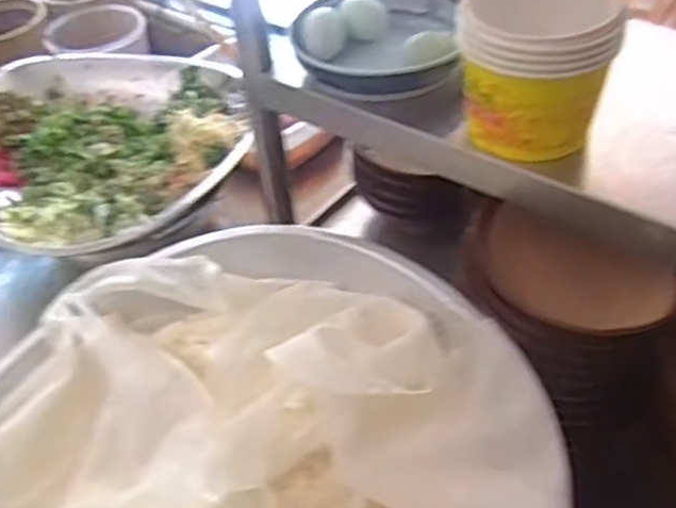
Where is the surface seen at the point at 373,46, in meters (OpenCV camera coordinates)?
(0.037, -0.226, 0.847)

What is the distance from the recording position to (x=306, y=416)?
608mm

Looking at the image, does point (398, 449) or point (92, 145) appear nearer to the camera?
point (398, 449)

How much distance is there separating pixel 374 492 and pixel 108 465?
22.6 cm

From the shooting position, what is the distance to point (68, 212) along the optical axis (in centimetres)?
89.8

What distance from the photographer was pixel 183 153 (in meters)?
0.995

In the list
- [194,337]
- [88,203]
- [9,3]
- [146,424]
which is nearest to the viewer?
[146,424]

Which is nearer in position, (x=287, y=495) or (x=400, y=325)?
(x=287, y=495)

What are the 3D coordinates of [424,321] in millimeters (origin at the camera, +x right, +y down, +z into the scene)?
(76, 60, 697)

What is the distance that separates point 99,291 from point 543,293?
41.7 cm

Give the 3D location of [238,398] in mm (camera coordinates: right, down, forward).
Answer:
(-84, 123, 652)

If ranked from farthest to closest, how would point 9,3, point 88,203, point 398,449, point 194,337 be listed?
point 9,3 → point 88,203 → point 194,337 → point 398,449

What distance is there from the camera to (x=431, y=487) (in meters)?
0.582

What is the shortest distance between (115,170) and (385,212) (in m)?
0.373

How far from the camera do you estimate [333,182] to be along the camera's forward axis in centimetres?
112.9

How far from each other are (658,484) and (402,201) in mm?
479

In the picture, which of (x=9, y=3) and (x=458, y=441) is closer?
(x=458, y=441)

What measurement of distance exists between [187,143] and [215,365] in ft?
1.377

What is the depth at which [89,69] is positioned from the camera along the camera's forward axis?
3.838ft

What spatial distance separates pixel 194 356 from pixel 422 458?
24.6cm

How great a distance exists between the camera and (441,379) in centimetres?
63.4

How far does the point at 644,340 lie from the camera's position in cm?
65.3

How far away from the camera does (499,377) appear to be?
2.062 feet
